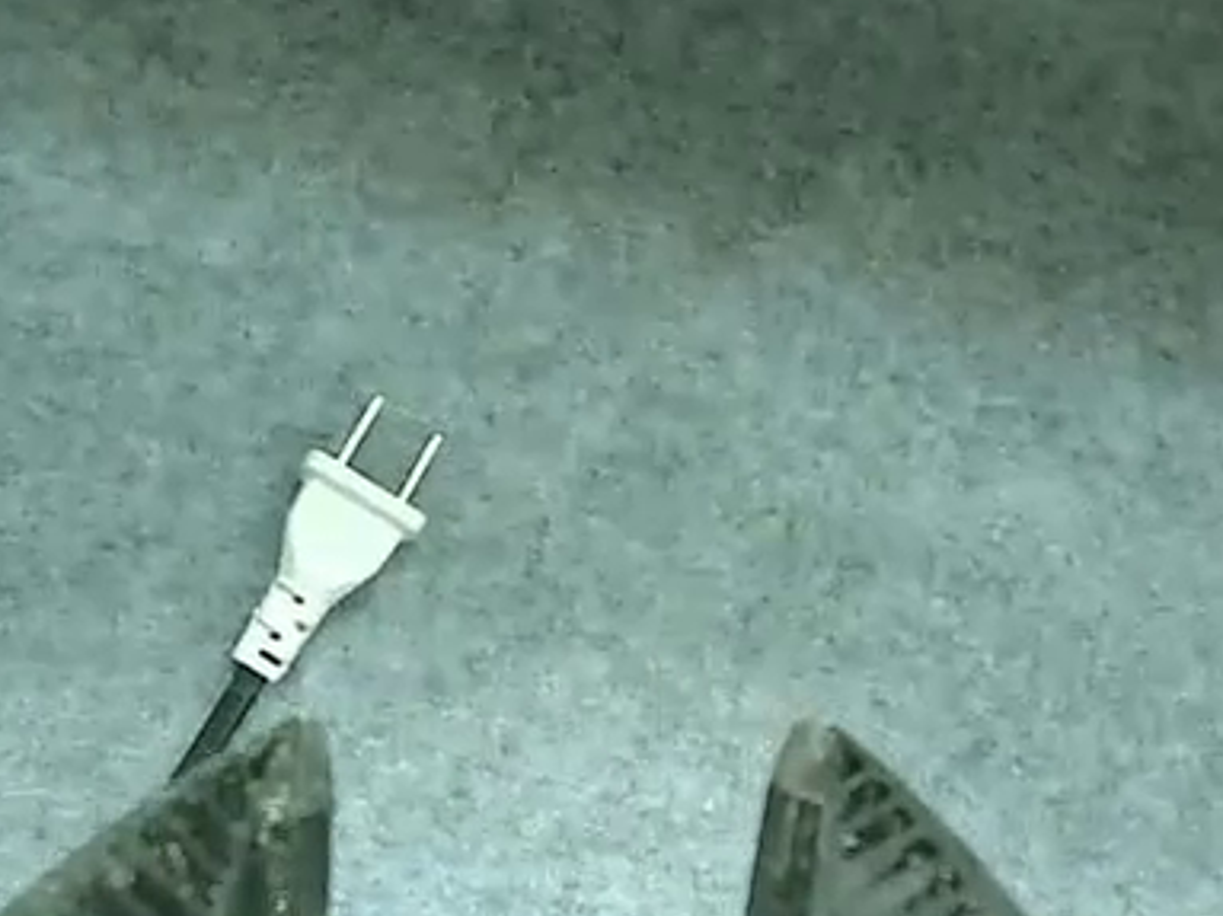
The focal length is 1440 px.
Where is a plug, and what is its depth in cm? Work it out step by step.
Pixel: (346, 521)
Opposite edges: (292, 506), (368, 579)
Apparent size = √((368 - 292)² + (579 - 506)²) = 105 px
True size ≈ 1.8 cm
Depth = focal length × true size / apparent size = 1440 × 1.8 / 105 = 24.7 cm
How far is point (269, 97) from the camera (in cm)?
27.4
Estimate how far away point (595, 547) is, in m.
0.274
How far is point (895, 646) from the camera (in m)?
0.286
